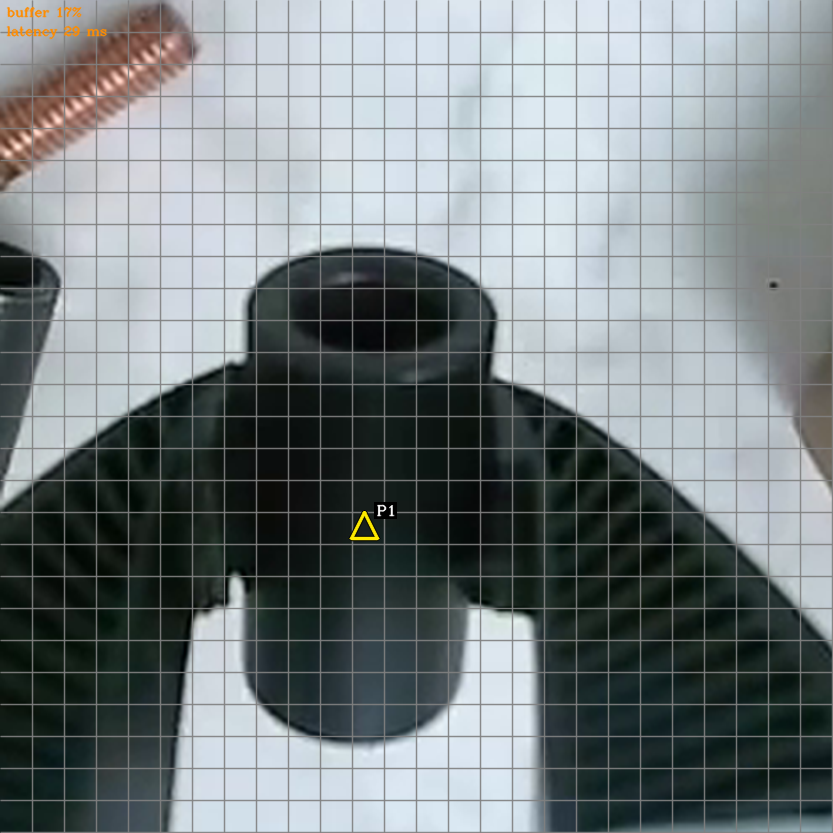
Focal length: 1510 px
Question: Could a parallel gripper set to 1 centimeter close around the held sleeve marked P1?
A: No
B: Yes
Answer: A

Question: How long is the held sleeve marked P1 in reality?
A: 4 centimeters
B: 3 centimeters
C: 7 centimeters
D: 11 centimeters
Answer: A

